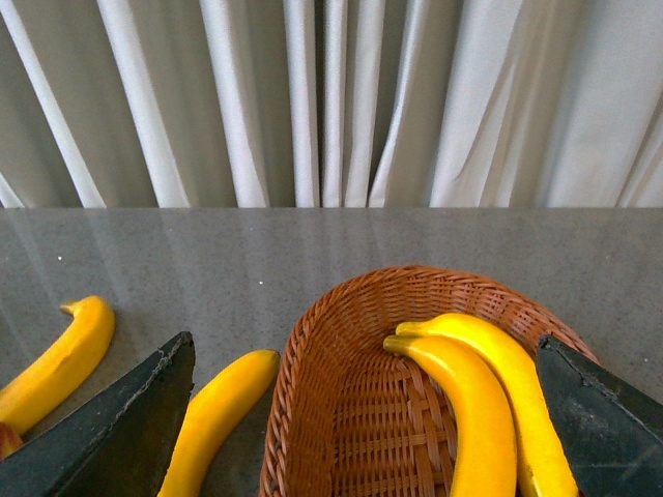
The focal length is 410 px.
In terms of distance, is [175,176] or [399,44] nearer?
[399,44]

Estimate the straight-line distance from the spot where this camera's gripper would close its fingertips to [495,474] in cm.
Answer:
20.7

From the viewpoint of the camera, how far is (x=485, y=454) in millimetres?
260

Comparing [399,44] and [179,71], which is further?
[179,71]

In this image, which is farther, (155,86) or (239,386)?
(155,86)

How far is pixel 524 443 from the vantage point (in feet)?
0.898

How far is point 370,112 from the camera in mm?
572

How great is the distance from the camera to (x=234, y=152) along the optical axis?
0.627 metres

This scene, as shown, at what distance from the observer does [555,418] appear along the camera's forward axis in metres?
0.091

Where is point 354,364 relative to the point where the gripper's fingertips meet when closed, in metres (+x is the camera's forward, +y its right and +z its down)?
(0.276, 0.013, 0.080)

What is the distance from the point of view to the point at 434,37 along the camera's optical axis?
0.530m

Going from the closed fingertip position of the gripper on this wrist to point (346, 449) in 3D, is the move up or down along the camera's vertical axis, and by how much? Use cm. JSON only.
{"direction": "down", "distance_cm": 12.5}

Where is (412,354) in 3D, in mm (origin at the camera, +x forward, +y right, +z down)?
(358, 70, 88)

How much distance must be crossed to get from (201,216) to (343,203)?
228 mm

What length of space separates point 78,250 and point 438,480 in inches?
21.38

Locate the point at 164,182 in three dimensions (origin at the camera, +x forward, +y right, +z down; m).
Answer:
(0.660, -0.269, -0.113)

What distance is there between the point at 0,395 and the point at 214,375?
169 millimetres

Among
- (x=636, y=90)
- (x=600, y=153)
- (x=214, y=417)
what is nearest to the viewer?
(x=214, y=417)

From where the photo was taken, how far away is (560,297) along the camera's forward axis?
0.475 m

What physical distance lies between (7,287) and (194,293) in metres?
0.237

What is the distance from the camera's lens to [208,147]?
2.175ft

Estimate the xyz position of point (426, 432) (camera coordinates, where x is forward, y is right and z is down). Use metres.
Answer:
(0.319, 0.073, 0.139)

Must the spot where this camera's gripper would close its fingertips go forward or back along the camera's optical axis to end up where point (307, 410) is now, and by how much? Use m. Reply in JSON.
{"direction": "forward", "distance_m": 0.200}

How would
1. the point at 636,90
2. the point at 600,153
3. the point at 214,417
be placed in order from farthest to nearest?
the point at 600,153, the point at 636,90, the point at 214,417

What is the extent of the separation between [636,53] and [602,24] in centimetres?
5.6

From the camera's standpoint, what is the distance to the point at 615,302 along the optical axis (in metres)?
0.467

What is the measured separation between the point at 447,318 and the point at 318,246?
0.245 meters
